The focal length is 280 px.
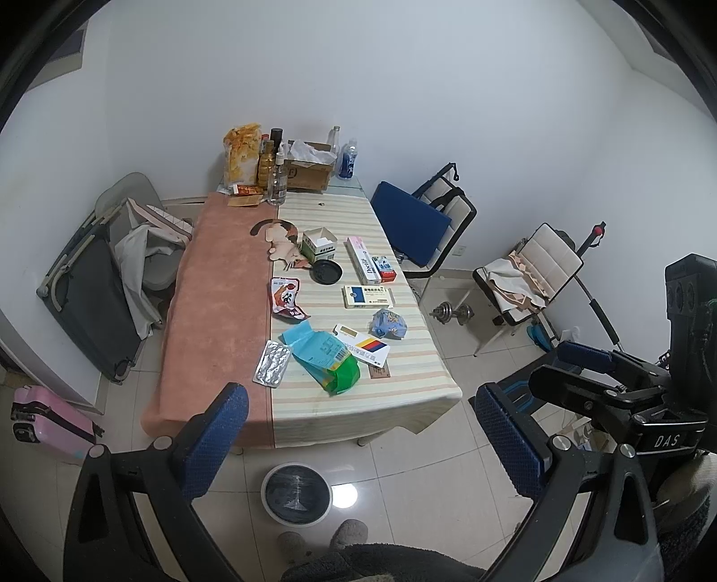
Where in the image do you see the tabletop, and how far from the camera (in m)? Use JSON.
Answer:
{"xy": [215, 314], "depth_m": 0.621}

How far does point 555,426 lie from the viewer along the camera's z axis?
1.479 m

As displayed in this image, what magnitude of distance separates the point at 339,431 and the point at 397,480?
68.5cm

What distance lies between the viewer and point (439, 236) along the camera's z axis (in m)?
1.360

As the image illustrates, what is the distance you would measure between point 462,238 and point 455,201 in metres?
0.619

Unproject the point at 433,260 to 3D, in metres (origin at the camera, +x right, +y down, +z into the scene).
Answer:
(0.372, -0.245, 1.463)

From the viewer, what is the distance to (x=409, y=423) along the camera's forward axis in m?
0.717

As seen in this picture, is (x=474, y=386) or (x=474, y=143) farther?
(x=474, y=386)

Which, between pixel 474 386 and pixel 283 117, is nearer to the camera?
pixel 283 117

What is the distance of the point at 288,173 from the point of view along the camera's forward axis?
1.016 metres

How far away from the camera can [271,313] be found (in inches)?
26.54

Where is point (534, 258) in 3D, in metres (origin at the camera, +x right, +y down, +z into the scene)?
(1.151, -0.323, 1.619)

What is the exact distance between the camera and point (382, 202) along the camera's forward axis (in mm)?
1468

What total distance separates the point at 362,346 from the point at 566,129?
191.3 centimetres

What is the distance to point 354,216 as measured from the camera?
1073 mm

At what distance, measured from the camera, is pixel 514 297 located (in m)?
1.505

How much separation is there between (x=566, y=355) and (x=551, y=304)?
2.357 metres
